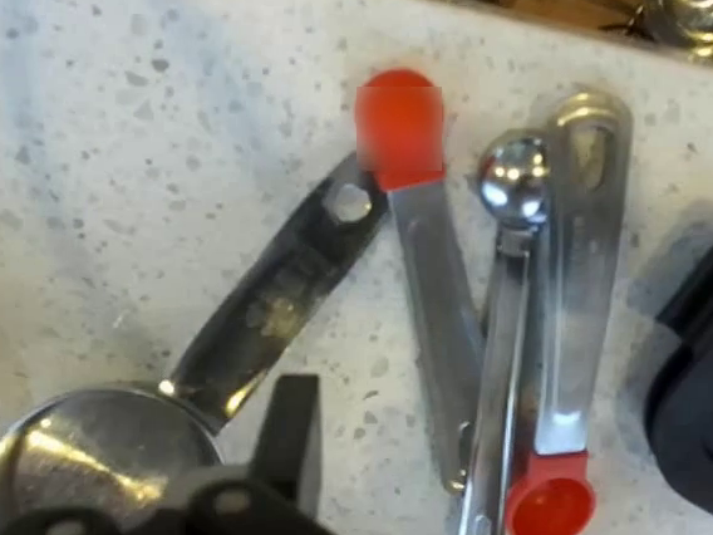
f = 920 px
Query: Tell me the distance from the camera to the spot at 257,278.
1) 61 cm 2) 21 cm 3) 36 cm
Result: 2
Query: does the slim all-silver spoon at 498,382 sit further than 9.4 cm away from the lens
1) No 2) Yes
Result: 2
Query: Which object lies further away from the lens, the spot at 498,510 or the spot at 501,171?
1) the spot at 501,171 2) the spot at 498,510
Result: 2
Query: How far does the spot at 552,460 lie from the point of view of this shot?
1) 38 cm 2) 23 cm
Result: 2
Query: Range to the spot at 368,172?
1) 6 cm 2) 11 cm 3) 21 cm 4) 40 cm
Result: 3
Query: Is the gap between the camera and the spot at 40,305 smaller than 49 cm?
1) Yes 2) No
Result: 1
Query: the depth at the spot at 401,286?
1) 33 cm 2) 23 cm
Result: 2
